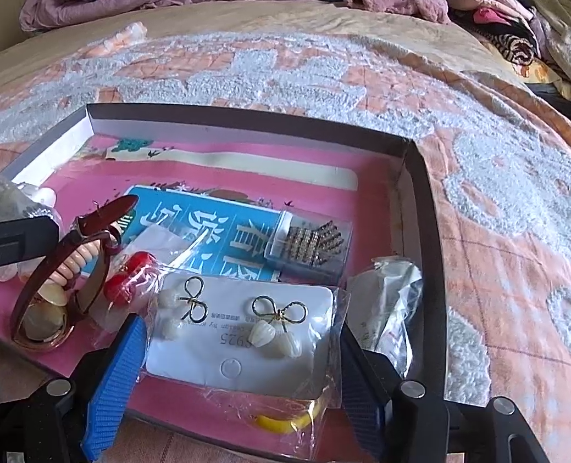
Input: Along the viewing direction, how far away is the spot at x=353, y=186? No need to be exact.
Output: 25 centimetres
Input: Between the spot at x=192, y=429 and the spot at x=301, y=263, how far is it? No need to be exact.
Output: 10 centimetres
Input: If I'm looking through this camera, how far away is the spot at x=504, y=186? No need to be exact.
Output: 27 centimetres
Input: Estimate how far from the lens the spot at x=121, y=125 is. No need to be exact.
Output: 28 centimetres
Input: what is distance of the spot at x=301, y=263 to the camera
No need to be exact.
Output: 18 centimetres
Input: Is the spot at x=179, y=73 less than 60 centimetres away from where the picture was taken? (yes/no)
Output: yes
